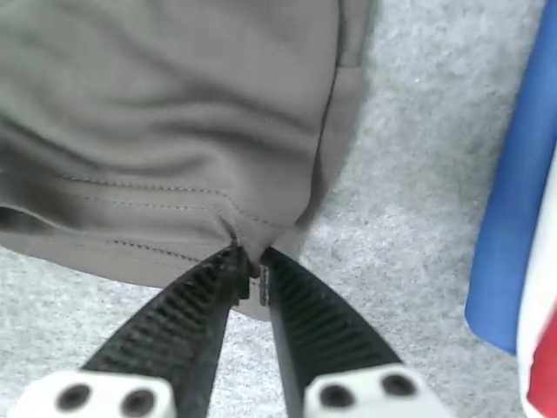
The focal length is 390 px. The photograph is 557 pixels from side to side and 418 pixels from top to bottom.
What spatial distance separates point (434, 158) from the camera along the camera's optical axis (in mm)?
127

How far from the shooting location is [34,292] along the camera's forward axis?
16.8cm

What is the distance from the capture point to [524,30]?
0.350ft

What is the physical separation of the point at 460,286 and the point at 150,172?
0.123m

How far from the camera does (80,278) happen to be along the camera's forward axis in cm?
16.2

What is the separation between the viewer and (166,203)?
0.137 metres

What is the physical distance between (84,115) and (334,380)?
10.6 cm

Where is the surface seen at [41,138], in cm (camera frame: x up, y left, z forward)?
(2.2, 7.6, 12.9)

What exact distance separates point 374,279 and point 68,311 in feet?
0.431

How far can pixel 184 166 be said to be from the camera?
13.0 centimetres

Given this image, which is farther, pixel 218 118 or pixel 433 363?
pixel 433 363

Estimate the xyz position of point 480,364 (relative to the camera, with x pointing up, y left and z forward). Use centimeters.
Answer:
(-7.1, -9.2, 17.5)

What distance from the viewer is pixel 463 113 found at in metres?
0.119

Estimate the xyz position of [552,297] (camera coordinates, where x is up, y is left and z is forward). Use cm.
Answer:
(-2.5, -7.5, 10.6)

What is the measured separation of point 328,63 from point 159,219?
0.251 feet

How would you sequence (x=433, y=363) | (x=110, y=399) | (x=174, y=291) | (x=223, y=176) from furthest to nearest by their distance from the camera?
1. (x=433, y=363)
2. (x=223, y=176)
3. (x=174, y=291)
4. (x=110, y=399)

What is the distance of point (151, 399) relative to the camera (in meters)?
0.073

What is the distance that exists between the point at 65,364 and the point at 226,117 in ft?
0.498

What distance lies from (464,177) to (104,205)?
122 mm

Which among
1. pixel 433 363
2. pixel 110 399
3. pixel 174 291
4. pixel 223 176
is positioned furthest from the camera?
pixel 433 363

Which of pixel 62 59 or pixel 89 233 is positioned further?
pixel 89 233

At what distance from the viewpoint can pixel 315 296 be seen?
0.346ft

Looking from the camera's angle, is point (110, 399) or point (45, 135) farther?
point (45, 135)
